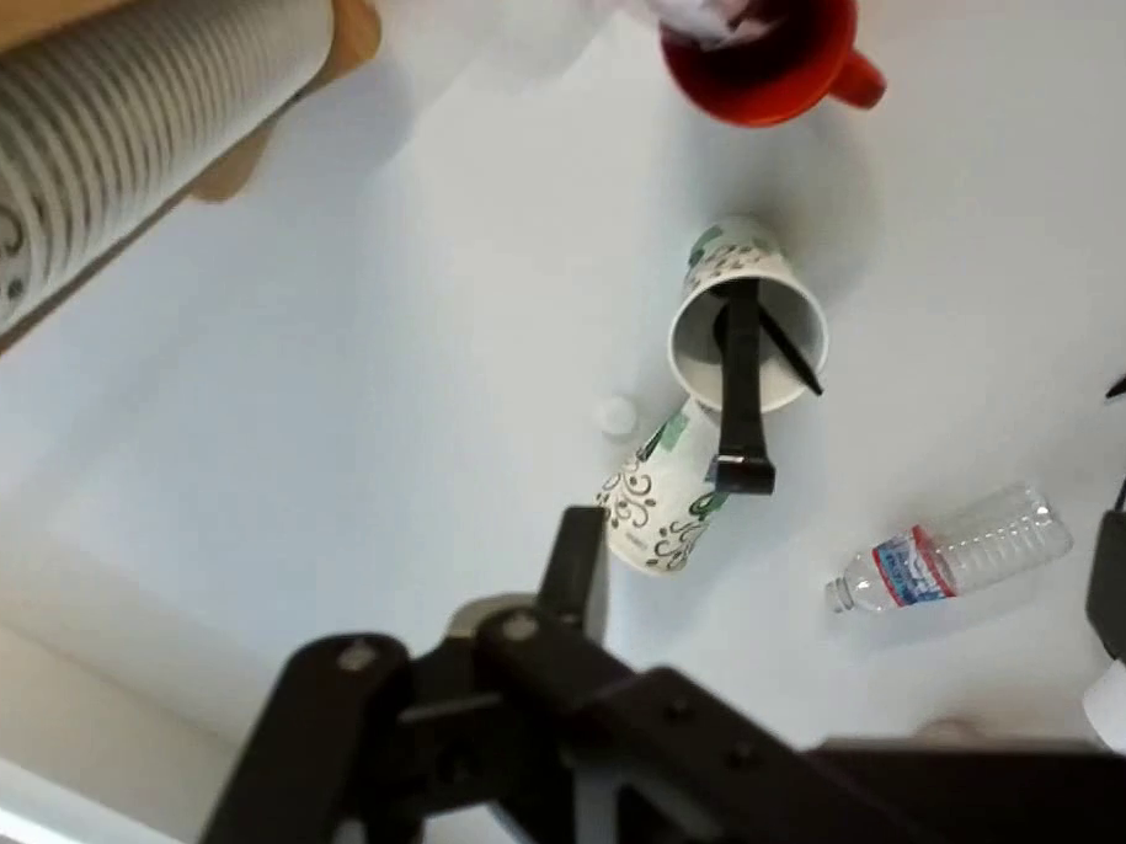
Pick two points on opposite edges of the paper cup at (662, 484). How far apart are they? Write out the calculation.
Real span: about 7.0 cm
Edge pixels: (634, 456), (705, 527)
Span in the image = sqrt((705 - 634)^2 + (527 - 456)^2) = 100 px
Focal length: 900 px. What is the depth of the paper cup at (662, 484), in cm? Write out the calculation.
Distance from the camera = focal length * real span / span in the image = 900 * 7.0 / 100 = 63.0 cm
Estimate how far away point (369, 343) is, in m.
0.620
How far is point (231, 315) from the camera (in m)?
0.608
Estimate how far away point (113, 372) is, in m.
0.635
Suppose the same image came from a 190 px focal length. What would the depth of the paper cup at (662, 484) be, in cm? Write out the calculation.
Distance from the camera = focal length * real span / span in the image = 190 * 7.0 / 100 = 13.3 cm
